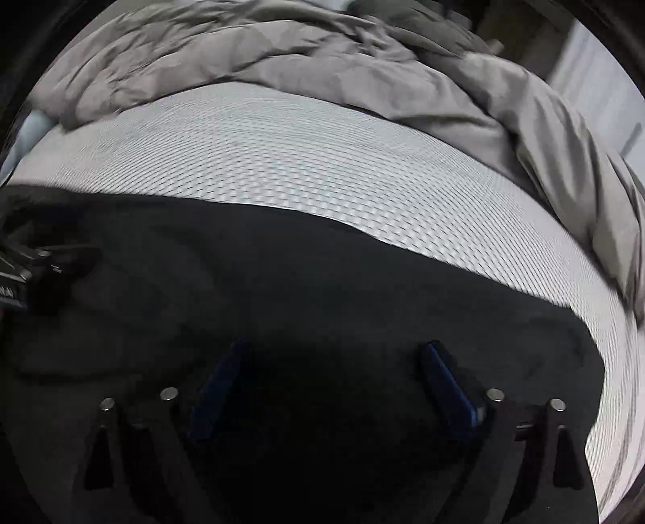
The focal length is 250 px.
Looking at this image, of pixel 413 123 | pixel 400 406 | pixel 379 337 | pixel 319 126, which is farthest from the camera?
pixel 413 123

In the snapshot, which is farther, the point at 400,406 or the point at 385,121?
the point at 385,121

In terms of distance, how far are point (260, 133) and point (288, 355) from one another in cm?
23.7

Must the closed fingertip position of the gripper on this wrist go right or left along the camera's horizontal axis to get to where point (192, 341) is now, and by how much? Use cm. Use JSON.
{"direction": "left", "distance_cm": 7.2}

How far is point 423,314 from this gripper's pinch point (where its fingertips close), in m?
0.052

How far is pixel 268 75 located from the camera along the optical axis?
1.062ft

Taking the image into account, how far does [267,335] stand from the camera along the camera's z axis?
117mm

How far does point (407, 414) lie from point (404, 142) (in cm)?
29.7

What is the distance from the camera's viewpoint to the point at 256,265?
0.456ft

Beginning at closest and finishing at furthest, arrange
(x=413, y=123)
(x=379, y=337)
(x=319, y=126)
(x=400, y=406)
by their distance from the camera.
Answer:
(x=400, y=406) → (x=379, y=337) → (x=319, y=126) → (x=413, y=123)

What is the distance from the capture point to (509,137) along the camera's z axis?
270 mm

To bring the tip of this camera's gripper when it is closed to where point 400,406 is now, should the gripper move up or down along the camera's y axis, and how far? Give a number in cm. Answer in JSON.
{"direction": "down", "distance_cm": 2.2}

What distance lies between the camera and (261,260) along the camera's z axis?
14.1 centimetres

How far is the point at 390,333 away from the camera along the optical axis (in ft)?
0.405

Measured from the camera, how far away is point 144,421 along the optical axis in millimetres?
50

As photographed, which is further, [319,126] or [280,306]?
[319,126]

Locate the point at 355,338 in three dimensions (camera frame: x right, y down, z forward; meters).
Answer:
(0.011, 0.029, 0.121)

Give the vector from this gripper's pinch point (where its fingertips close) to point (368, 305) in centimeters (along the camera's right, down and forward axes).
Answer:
(1.8, -2.2, 0.3)

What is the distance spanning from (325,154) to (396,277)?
0.146 m

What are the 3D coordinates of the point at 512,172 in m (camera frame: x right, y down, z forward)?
(0.289, -0.171, 0.294)

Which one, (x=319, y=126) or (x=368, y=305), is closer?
(x=368, y=305)

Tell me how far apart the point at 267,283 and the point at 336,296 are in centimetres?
3.8

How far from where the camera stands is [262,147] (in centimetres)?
21.2

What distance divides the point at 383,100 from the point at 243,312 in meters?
0.358

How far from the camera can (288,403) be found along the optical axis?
99mm

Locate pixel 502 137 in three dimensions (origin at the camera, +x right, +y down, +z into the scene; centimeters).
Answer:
(26.7, -22.2, 27.4)

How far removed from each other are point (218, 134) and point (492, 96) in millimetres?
406
